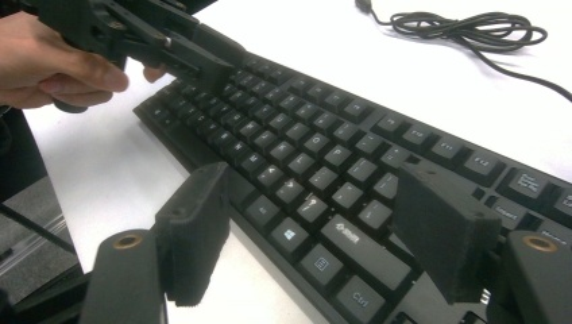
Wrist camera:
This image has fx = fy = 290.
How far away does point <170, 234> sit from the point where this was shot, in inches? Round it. 3 inches.
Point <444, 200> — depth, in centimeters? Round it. 7 centimeters.
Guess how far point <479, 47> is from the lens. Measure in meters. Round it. 0.25 meters.
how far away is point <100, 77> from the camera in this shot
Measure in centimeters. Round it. 21 centimeters.
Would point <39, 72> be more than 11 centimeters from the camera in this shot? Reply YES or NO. YES.
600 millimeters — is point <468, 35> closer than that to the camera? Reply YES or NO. YES.
